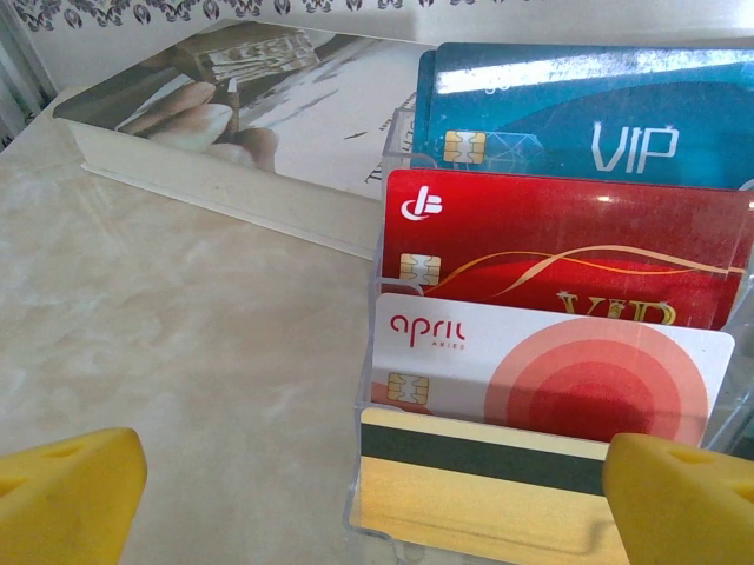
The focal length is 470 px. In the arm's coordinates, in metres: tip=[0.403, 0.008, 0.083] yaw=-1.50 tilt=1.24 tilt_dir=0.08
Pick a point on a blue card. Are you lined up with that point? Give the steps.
Blue card: at (663, 117)
Spot straight below the gripper: (377, 553)
Error right in the image ≈ 0.074 m
Error up in the image ≈ 0.071 m
Image right, in the arm's axes = (cos(yaw), sin(yaw)) = (cos(-1.50), sin(-1.50)) = (0.071, -0.997)
Image up, in the arm's axes = (-sin(yaw), cos(yaw)) = (0.997, 0.071)
Move = error right × image right + error up × image up = 0.074 × (0.071, -0.997) + 0.071 × (0.997, 0.071) = (0.076, -0.069) m
Target = tip + move = (0.403, 0.008) + (0.076, -0.069) = (0.479, -0.061) m
Length of the move = √(0.076² + (-0.069)²) = 0.103 m
Lined up (within 0.02 m)? 0.103 ≥ 0.02, so no
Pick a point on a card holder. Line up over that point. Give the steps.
Card holder: at (445, 489)
Spot straight below the gripper: (377, 553)
Error right in the image ≈ 0.019 m
Error up in the image ≈ 0.008 m
Image right, in the arm's axes = (cos(yaw), sin(yaw)) = (cos(-1.50), sin(-1.50)) = (0.071, -0.997)
Image up, in the arm's axes = (-sin(yaw), cos(yaw)) = (0.997, 0.071)
Move = error right × image right + error up × image up = 0.019 × (0.071, -0.997) + 0.008 × (0.997, 0.071) = (0.009, -0.018) m
Target = tip + move = (0.403, 0.008) + (0.009, -0.018) = (0.412, -0.010) m
Length of the move = √(0.009² + (-0.018)²) = 0.02012 m
Lined up before moving (within 0.02 m)? 0.02012 ≥ 0.02, so no
